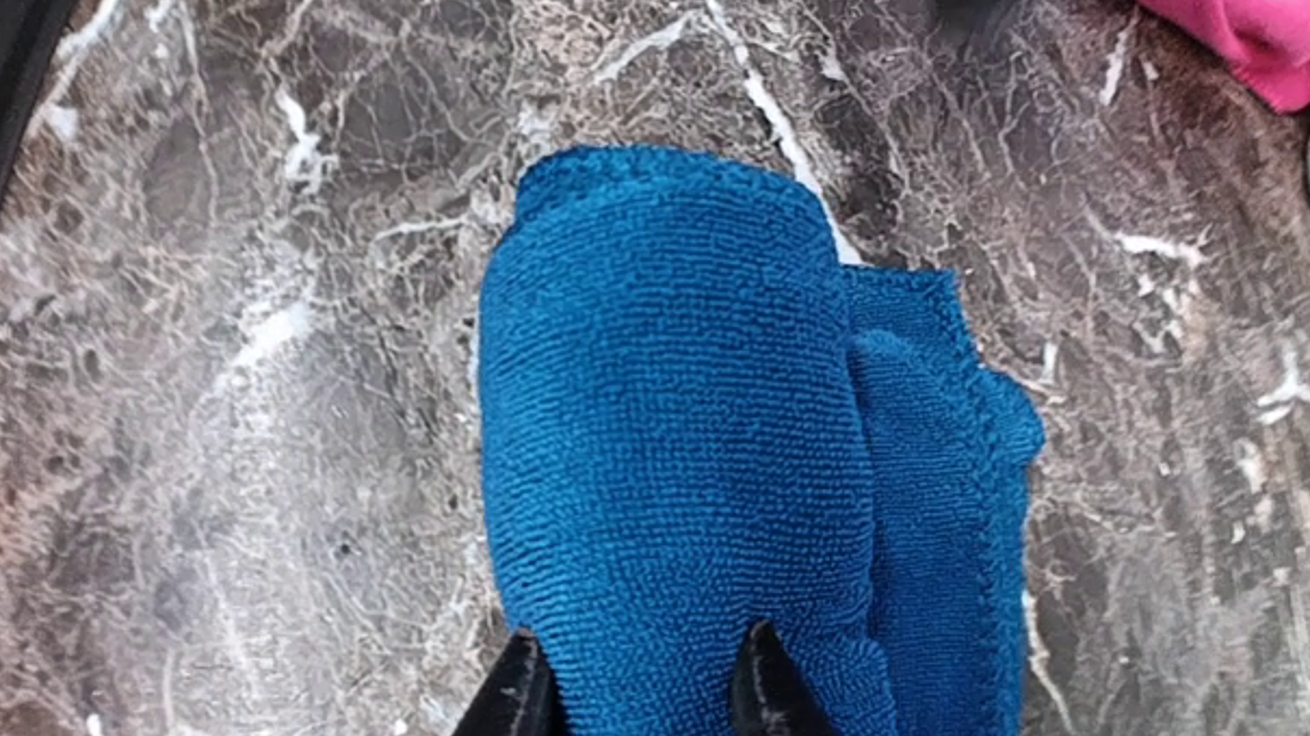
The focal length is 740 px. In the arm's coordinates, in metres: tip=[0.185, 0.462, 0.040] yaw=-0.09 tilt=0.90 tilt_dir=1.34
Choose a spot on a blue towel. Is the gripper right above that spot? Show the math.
Blue towel: at (741, 429)
Spot straight below the gripper: (640, 657)
Offset right in the picture ≈ 0.009 m
Offset up in the picture ≈ 0.029 m
Picture right, in the arm's axes = (cos(yaw), sin(yaw)) = (cos(-0.09), sin(-0.09)) = (0.996, -0.090)
Picture up, in the arm's axes = (-sin(yaw), cos(yaw)) = (0.090, 0.996)
Move = offset right * picture right + offset up * picture up = 0.009 * (0.996, -0.090) + 0.029 * (0.090, 0.996) = (0.012, 0.028) m
Target = tip + move = (0.185, 0.462) + (0.012, 0.028) = (0.197, 0.490) m
Distance to move = sqrt(0.012^2 + 0.028^2) = 0.030 m
Lined up (within 0.02 m)? 0.030 >= 0.02, so no
